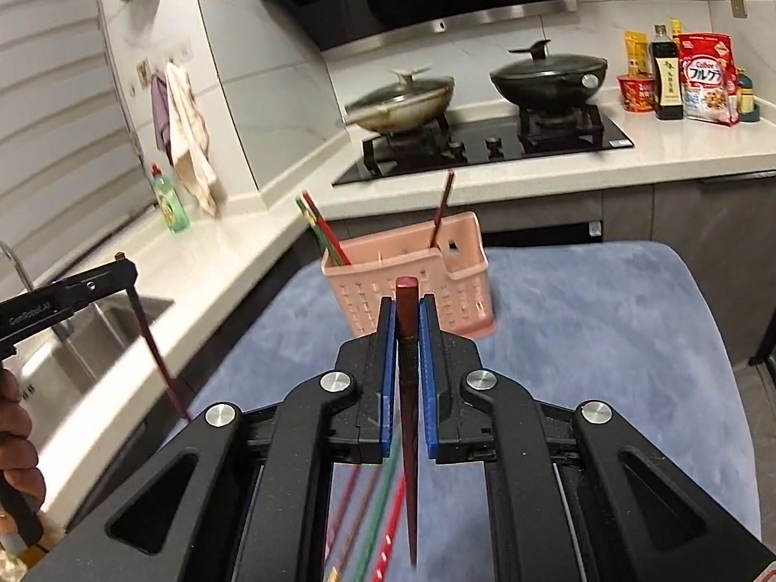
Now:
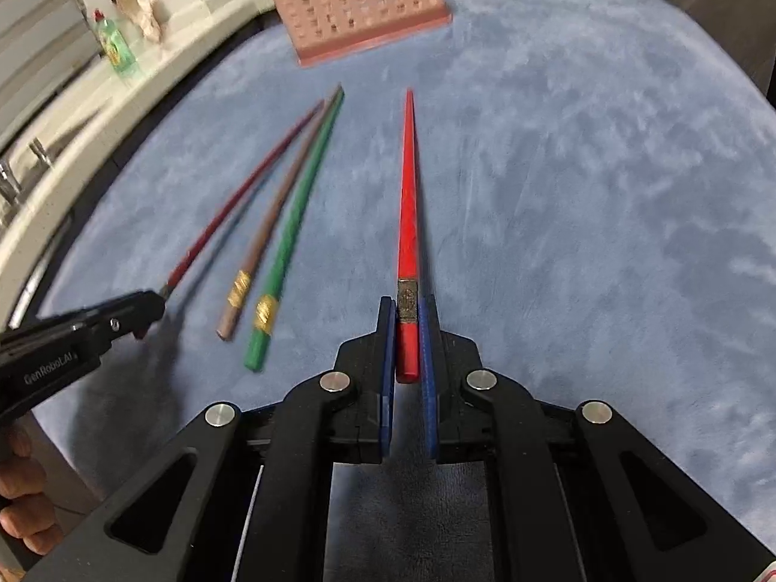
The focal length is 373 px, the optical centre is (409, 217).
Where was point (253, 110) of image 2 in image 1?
hidden
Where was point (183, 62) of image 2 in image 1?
[244, 281]
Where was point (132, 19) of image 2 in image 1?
[189, 188]
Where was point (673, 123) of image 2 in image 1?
hidden
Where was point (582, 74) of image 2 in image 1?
hidden
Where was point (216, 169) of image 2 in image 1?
hidden
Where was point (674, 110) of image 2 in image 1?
hidden
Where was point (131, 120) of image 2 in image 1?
[197, 342]
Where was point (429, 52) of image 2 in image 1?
hidden
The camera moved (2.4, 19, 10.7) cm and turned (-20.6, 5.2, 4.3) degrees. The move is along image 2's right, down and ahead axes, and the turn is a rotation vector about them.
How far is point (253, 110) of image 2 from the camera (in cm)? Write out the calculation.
Match in image 1: hidden, so can't triangulate
Depth: about 34.6 cm
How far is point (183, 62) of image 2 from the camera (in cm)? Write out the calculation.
Match in image 1: (244, 281)
Lens distortion: too large to triangulate
Depth: about 52.2 cm
